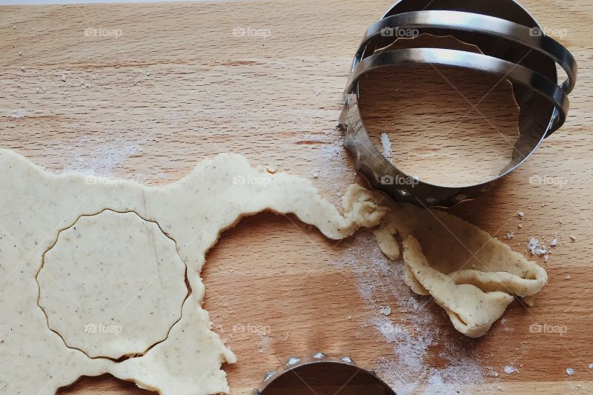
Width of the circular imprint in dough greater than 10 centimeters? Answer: nope
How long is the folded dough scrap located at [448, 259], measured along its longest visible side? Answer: about 8.2 centimeters
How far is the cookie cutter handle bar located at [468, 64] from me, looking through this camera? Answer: about 31.4 centimeters
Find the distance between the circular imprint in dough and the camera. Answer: about 34.3 centimeters
